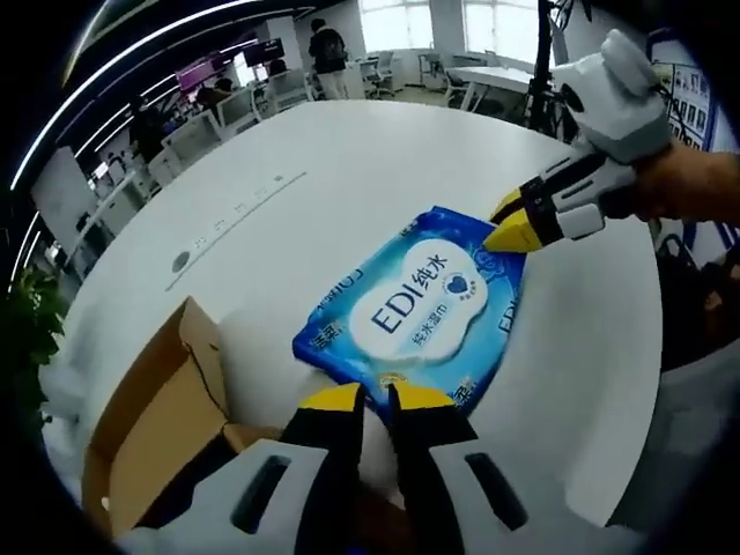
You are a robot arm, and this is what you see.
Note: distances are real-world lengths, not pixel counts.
For the log: distance between point (290, 74) and point (436, 104)? No need to be exact. Tell me briefly.
Answer:
Straight line: 208 cm.
please estimate depth for point (222, 194)
No need to be exact. Tell me briefly.
Answer:
38 cm from the camera.
Pick the farther one: point (248, 304) or point (252, 98). Tell me briefly.
Answer:
Point (252, 98) lies farther out.
Is point (290, 74) less than 150 cm from the camera?
Answer:
No
